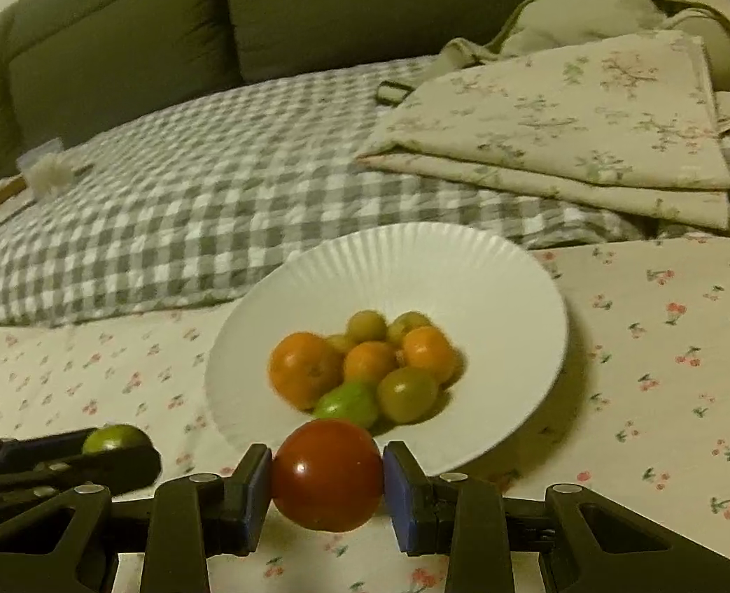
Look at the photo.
The cherry-print cloth at <713, 378> appears at a camera distance of twenty-four centimetres.
Between the red tomato at <326, 484> and point <285, 96>, the more distant from the lens is point <285, 96>.
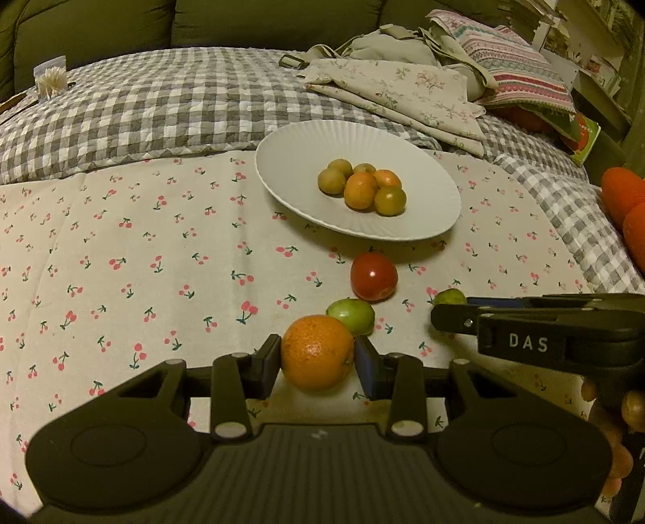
The white plate at <290, 161> appears at a camera distance of thirty centimetres.
Between the red tomato at <373, 276> and the checked quilt at <141, 108>, the more distant from the lens is the checked quilt.
